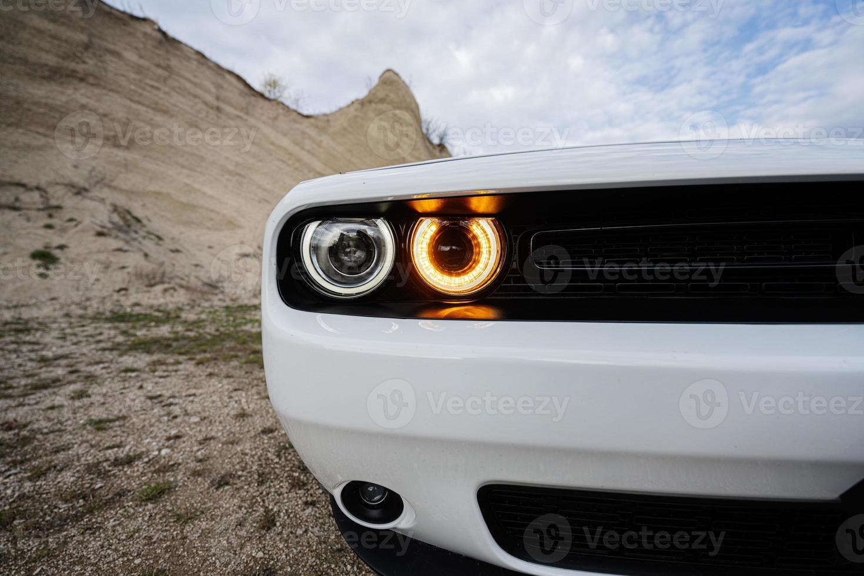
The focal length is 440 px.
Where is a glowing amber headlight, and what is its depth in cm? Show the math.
Location: (457, 253)
Opposite edges: (411, 251), (503, 255)
Span in pixels = sqrt((503 - 411)**2 + (255 - 251)**2) = 92 px
Actual span ~ 16.3 cm
Distance = focal length * actual span / span in pixels = 440 * 16.3 / 92 = 78.0 cm
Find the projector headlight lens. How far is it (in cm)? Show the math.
Location: (348, 255)
Opposite edges: (302, 258), (395, 252)
Span in pixels = sqrt((395 - 302)**2 + (258 - 252)**2) = 93 px
Actual span ~ 16.8 cm
Distance = focal length * actual span / span in pixels = 440 * 16.8 / 93 = 79.5 cm
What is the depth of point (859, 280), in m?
0.68
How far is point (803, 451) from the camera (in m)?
0.61
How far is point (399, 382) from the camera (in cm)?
66.9
